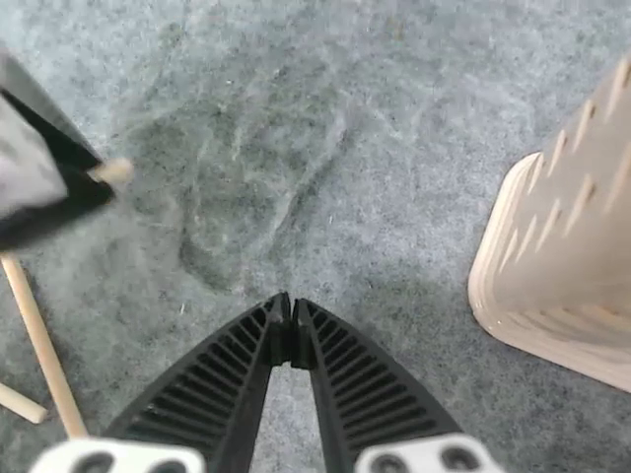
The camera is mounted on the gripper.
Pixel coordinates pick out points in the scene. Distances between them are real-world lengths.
The spot at pixel (596, 430) and the spot at pixel (292, 78) sit about 167 millimeters from each other.
From the look of it, the spot at pixel (179, 291) is 170 millimeters from the camera.
Looking through the camera, the spot at pixel (353, 144) is about 175 millimeters away.
Looking at the spot at pixel (271, 408) and the spot at pixel (292, 78), what sits nearer the lens is the spot at pixel (271, 408).
Between the spot at pixel (596, 430) and the spot at pixel (374, 24), the one more in the foreground is the spot at pixel (596, 430).
